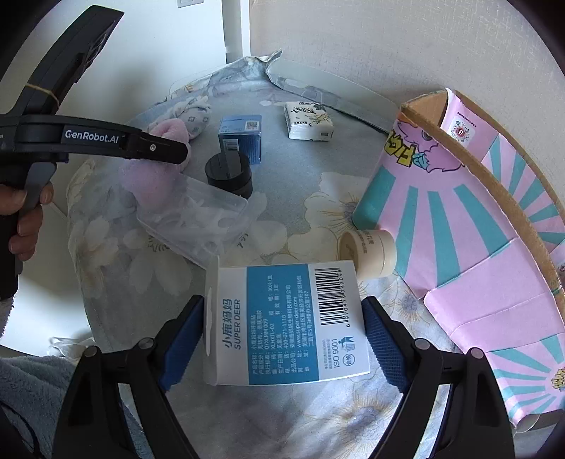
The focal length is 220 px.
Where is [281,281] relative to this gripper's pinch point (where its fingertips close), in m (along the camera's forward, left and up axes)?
(-0.020, 0.000, 0.013)

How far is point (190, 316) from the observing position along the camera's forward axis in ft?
0.287

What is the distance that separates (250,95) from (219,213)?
0.827 feet

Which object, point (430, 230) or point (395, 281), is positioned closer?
point (430, 230)

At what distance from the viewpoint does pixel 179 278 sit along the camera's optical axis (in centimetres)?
14.4

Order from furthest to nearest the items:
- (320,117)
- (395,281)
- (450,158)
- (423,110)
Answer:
(320,117)
(395,281)
(423,110)
(450,158)

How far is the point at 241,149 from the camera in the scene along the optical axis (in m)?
0.183

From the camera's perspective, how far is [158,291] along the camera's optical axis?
0.139m

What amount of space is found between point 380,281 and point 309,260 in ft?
0.185

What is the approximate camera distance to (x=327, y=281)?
110mm

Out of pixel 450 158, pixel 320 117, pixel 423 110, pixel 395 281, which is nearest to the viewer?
pixel 450 158

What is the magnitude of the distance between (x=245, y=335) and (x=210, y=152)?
18.9cm

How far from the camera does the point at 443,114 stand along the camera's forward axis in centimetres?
14.0

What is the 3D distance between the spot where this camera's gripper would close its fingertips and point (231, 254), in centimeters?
5.0

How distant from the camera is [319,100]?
280 millimetres

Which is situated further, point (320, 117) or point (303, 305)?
point (320, 117)

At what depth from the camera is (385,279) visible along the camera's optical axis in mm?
147

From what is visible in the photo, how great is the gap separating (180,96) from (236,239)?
29.1 cm

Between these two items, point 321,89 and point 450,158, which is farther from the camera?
point 321,89

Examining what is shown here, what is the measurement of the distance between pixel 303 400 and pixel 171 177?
0.188m

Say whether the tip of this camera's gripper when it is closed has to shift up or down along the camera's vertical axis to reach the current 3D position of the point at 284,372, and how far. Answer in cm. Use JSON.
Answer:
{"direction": "down", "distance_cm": 2.6}

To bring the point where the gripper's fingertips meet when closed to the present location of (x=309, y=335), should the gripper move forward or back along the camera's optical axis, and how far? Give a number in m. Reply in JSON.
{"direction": "back", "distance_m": 0.034}

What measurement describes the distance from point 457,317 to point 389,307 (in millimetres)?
55

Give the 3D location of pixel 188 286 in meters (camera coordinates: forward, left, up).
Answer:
(0.142, 0.065, -0.035)

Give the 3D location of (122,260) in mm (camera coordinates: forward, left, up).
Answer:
(149, 133, -21)

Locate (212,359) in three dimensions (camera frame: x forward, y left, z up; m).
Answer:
(0.089, 0.032, -0.059)

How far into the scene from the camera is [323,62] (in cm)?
26.7
